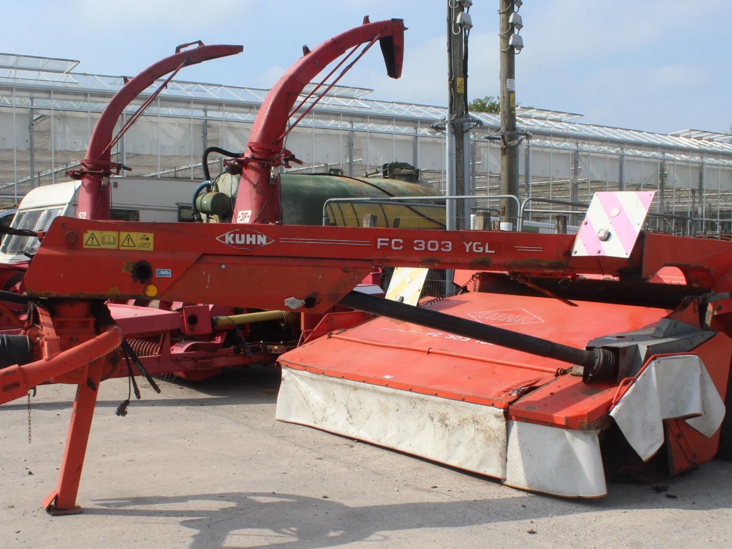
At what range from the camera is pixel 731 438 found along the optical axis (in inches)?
196

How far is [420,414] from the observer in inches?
194

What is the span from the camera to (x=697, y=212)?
28271 millimetres

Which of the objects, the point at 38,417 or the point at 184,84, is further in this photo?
the point at 184,84

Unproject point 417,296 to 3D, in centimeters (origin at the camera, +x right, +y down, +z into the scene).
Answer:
(43, 19, 653)

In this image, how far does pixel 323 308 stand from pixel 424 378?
1.24m

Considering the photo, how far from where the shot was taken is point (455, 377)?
4932 mm

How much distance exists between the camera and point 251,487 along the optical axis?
4462mm

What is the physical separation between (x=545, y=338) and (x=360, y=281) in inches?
64.5

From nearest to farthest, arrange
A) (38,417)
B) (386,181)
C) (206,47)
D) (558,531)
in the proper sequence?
(558,531) → (38,417) → (206,47) → (386,181)

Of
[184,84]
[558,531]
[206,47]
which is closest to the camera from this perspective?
[558,531]

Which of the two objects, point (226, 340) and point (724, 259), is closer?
point (724, 259)

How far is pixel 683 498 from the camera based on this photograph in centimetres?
438

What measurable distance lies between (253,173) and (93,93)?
10.8m

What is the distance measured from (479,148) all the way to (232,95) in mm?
7000

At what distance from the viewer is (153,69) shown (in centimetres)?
1023

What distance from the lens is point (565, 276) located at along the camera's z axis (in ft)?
16.0

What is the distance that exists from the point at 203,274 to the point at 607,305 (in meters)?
3.17

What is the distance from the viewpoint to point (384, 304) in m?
4.16

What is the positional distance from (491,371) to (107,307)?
7.83ft

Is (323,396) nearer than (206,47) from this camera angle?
Yes

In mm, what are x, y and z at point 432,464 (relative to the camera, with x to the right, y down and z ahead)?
(424, 1205, 4951)

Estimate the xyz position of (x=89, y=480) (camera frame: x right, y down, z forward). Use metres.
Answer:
(-1.61, 1.20, 4.54)
